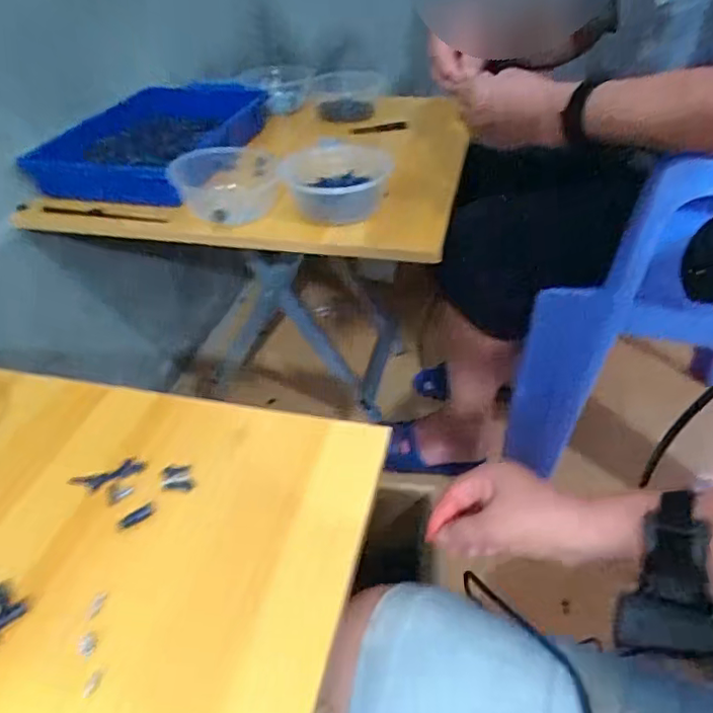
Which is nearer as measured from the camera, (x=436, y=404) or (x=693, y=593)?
(x=693, y=593)

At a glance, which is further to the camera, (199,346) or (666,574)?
(199,346)

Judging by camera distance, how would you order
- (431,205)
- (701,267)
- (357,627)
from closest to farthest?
1. (357,627)
2. (701,267)
3. (431,205)

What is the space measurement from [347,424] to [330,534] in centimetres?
8.5

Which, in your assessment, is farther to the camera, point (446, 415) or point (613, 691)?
point (446, 415)

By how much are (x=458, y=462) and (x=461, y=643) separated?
1.990 ft

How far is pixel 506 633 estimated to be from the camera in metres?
0.366

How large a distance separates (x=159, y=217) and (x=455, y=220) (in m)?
0.361

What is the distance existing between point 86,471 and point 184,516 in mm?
87

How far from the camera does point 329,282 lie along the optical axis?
3.802 feet

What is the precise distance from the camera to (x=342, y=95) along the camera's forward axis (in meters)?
0.861

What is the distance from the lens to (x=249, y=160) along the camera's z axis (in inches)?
28.13

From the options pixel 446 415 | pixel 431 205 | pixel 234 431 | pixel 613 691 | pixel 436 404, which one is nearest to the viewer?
pixel 613 691

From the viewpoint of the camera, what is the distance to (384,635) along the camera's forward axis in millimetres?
372

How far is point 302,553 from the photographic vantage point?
1.262 ft

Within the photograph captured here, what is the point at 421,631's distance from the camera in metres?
0.369

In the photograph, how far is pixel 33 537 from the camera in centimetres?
37.4

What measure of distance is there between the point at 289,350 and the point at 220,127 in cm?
46.5

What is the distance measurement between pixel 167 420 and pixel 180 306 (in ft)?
2.155

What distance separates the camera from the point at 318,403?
1.099 metres

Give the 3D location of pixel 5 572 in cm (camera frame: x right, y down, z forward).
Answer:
(-21.7, 13.3, 35.6)

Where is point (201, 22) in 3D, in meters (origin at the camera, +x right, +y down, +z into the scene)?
(-0.207, -0.444, 0.768)

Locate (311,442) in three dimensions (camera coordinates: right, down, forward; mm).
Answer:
(-33, 63, 426)
